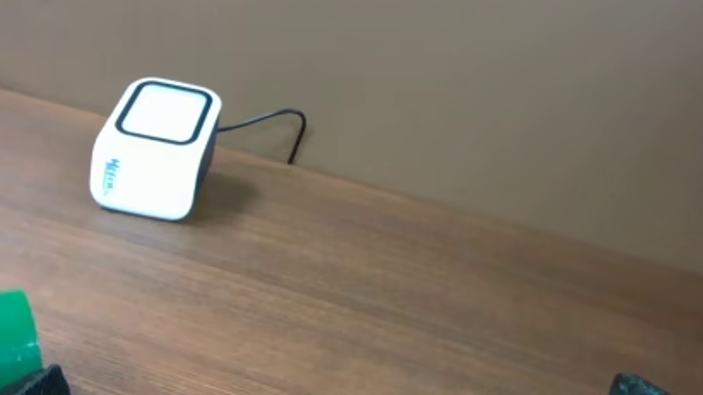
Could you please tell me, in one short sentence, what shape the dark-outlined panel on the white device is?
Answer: The panel is a square with rounded corners.
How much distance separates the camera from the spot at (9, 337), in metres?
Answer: 0.244 metres
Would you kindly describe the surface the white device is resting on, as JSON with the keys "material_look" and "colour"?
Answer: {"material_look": "wood grain", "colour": "brown"}
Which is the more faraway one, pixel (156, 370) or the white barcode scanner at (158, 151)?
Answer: the white barcode scanner at (158, 151)
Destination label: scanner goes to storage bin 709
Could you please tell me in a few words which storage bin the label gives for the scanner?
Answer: Storage bin 709
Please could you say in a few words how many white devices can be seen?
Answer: Just one white device.
